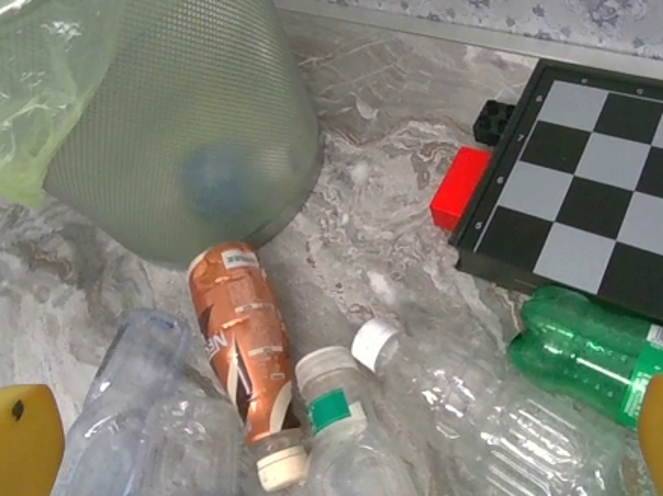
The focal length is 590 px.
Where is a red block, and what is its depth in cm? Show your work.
Pixel: (448, 206)
Endpoints: (437, 226), (475, 150)
Size in pixels = √((475 − 437)² + (226 − 150)²) = 85 px
Real size ≈ 6.5 cm
Distance = focal length × real size ÷ size in pixels = 590 × 6.5 ÷ 85 = 45.1 cm
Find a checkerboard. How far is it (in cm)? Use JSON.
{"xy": [660, 198], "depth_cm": 38.2}
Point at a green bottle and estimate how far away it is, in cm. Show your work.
Pixel: (586, 351)
Endpoints: (610, 416), (647, 322)
Size in pixels = √((647 − 610)² + (416 − 322)²) = 101 px
Real size ≈ 5.6 cm
Distance = focal length × real size ÷ size in pixels = 590 × 5.6 ÷ 101 = 32.7 cm
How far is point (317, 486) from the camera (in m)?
0.345
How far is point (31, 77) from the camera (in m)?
0.288
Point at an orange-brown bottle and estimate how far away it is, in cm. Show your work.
Pixel: (242, 328)
Endpoints: (215, 247), (293, 483)
Size in pixels = √((293 − 215)² + (483 − 247)²) = 249 px
Real size ≈ 16.4 cm
Distance = focal length × real size ÷ size in pixels = 590 × 16.4 ÷ 249 = 38.9 cm
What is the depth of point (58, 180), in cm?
37.6
